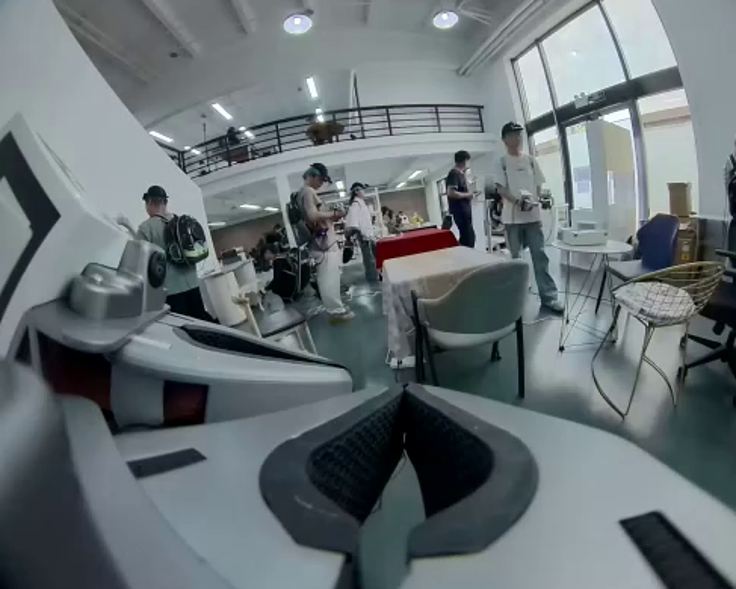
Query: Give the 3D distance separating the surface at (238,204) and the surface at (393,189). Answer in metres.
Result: 3.9 m
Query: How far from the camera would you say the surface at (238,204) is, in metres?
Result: 5.1 m
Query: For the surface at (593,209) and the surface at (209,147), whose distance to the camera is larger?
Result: The surface at (209,147)
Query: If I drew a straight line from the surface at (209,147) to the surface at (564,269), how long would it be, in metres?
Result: 7.6 m
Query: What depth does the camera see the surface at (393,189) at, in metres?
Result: 5.5 m
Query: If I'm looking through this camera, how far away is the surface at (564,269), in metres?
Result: 2.3 m
